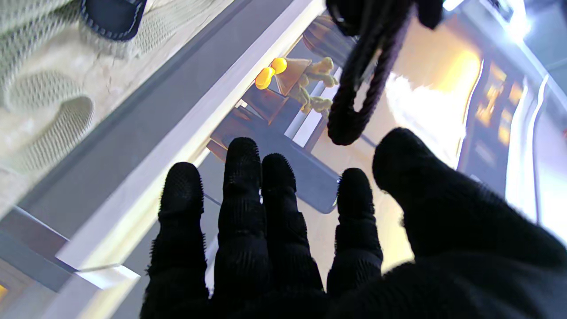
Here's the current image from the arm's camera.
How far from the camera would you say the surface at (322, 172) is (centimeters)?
About 45.9 centimeters.
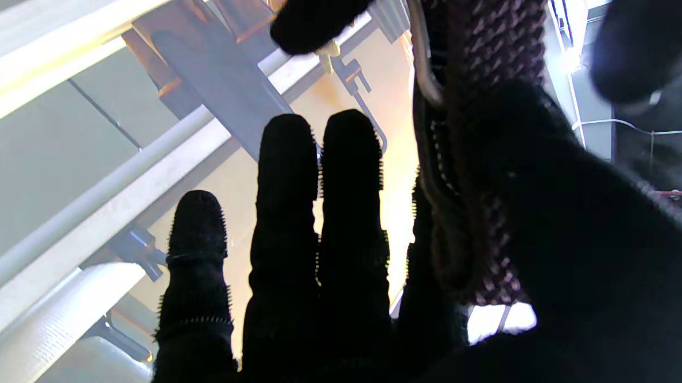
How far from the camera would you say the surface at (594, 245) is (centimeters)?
About 5.2 centimeters.
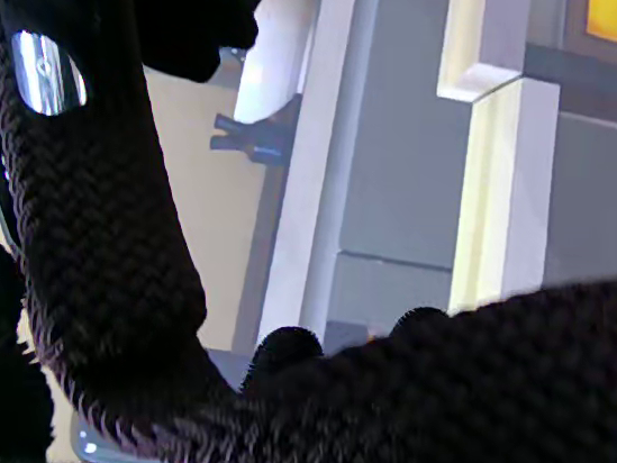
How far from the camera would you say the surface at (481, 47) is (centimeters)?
About 47.5 centimeters.
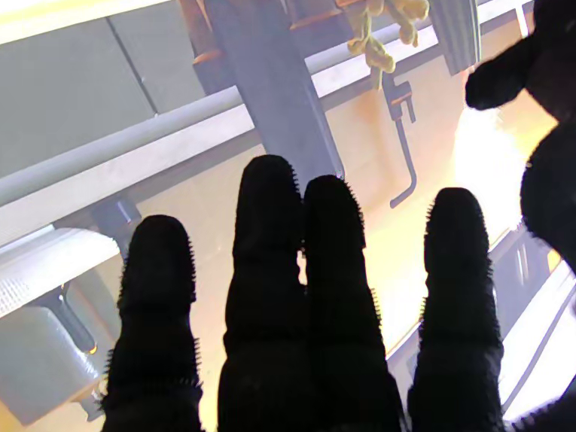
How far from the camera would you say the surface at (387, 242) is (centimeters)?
About 54.3 centimeters.
